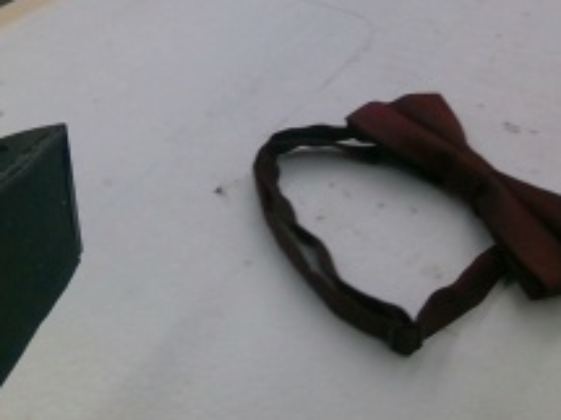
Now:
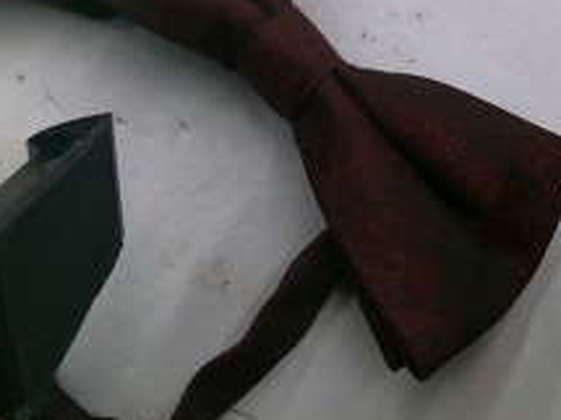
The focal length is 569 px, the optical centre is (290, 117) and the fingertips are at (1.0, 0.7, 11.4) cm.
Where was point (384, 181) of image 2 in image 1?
[522, 217]
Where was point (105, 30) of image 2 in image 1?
[373, 168]
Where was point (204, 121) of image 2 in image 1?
[424, 208]
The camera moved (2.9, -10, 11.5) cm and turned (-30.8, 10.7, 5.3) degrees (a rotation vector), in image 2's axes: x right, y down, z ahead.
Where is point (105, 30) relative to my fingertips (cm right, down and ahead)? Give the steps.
In image 1: (373, 168)
Lens distortion: small
Corrected for the turn = (373, 168) rotated by (30.8, -10.7, -5.3) degrees = (256, -160)
Shift in y = -160 - 30 = -190 px
Pixels from centre = -160 - 117 = -277 px
Depth = (focal length * move down - pixels from centre * move ahead) / shift = (569 * (-10) - (-277) * 11.5) / (-190) = (-5690 - (-3185.5)) / (-190) = -2504.5 / (-190) = 13.2 cm
Right of the camera = (x - centre x) * depth / focal length = (105 - 290) * 13.2 / 569 = -4.3 cm
Down from the camera = (y - centre y) * depth / focal length = (30 - 117) * 13.2 / 569 = -2.0 cm
Offset = (right, down, depth) - fingertips = (-4.3, -2.0, 13.2) - (1.0, 0.7, 11.4) = (-5.3, -2.7, 1.8) cm
Between the fingers? no
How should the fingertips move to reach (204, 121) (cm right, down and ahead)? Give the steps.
In image 1: (424, 208)
Lens distortion: small
Corrected for the turn = (424, 208) rotated by (30.8, -10.7, -5.3) degrees = (311, -117)
Shift in y = -117 - 121 = -238 px
Pixels from centre = -117 - 117 = -234 px
Depth = (focal length * move down - pixels from centre * move ahead) / shift = (569 * (-10) - (-234) * 11.5) / (-238) = (-5690 - (-2691)) / (-238) = -2999 / (-238) = 12.6 cm
Right of the camera = (x - centre x) * depth / focal length = (204 - 290) * 12.6 / 569 = -1.9 cm
Down from the camera = (y - centre y) * depth / focal length = (121 - 117) * 12.6 / 569 = 0.1 cm
Offset = (right, down, depth) - fingertips = (-1.9, 0.1, 12.6) - (1.0, 0.7, 11.4) = (-2.9, -0.6, 1.2) cm
Between the fingers? maybe
